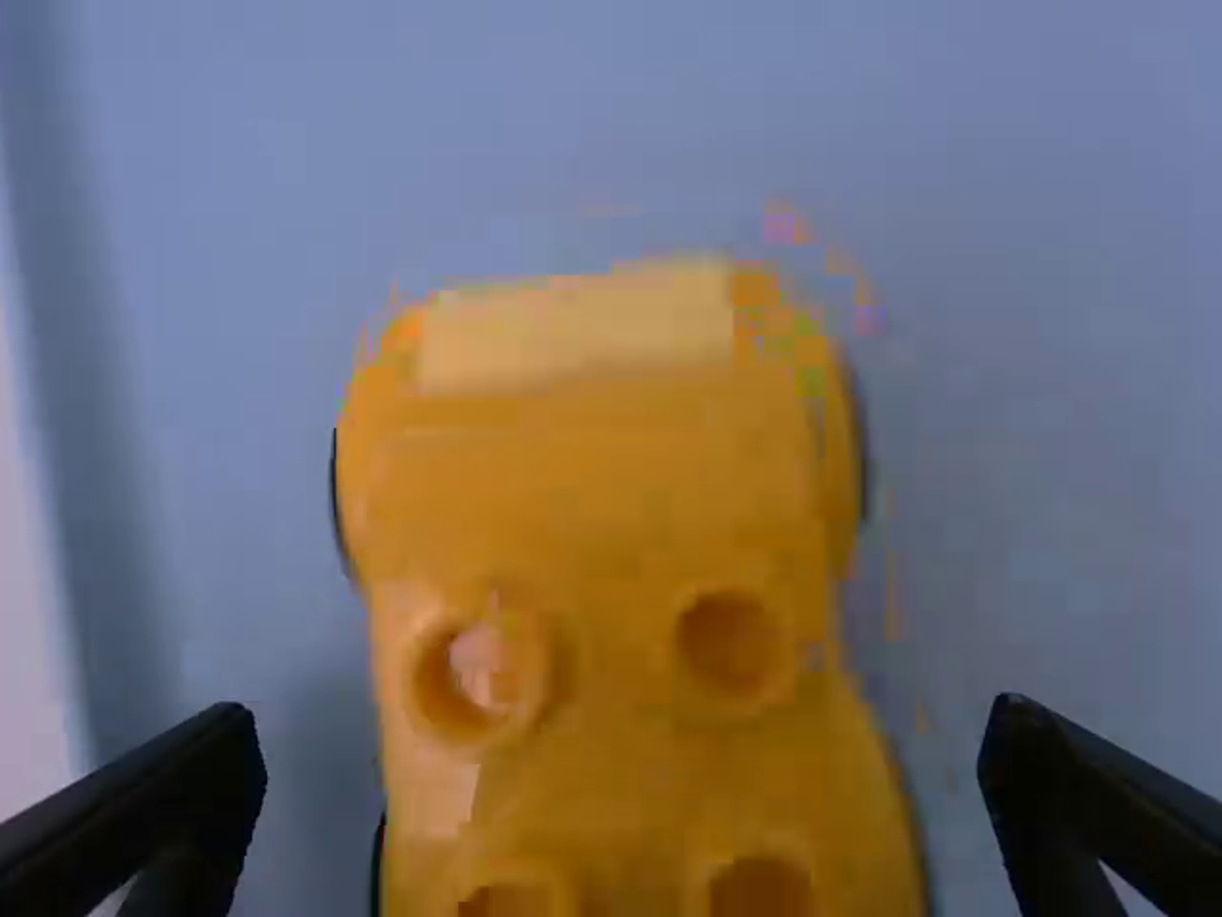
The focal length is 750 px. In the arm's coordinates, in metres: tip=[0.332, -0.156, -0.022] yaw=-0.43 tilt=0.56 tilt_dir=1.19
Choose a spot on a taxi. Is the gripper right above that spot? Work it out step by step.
Taxi: at (600, 572)
Spot straight below the gripper: (618, 742)
Gap right in the picture ≈ 0.000 m
Gap up in the picture ≈ 0.023 m
Picture right, in the arm's axes = (cos(yaw), sin(yaw)) = (cos(-0.43), sin(-0.43)) = (0.909, -0.417)
Picture up, in the arm's axes = (-sin(yaw), cos(yaw)) = (0.417, 0.909)
Move = gap right × picture right + gap up × picture up = 0.000 × (0.909, -0.417) + 0.023 × (0.417, 0.909) = (0.010, 0.021) m
Target = tip + move = (0.332, -0.156) + (0.010, 0.021) = (0.342, -0.135) m
Length of the move = √(0.010² + 0.021²) = 0.023 m
Lined up (within 0.02 m)? 0.023 ≥ 0.02, so no
